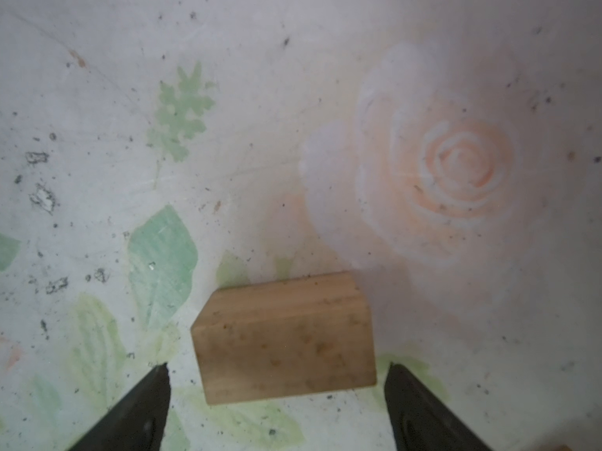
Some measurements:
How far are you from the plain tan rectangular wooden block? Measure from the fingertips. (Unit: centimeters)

1.6 cm

